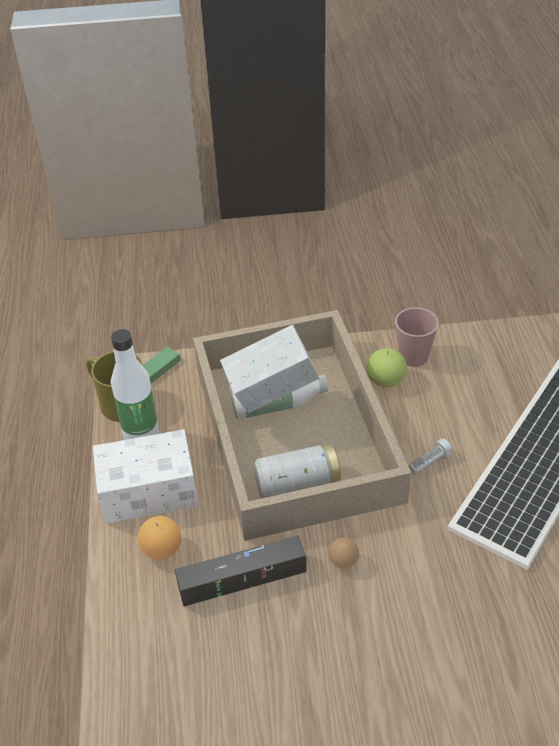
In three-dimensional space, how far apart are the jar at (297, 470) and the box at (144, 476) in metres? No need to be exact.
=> 0.2 meters.
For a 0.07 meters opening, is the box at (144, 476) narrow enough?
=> No.
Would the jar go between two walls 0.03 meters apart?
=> No.
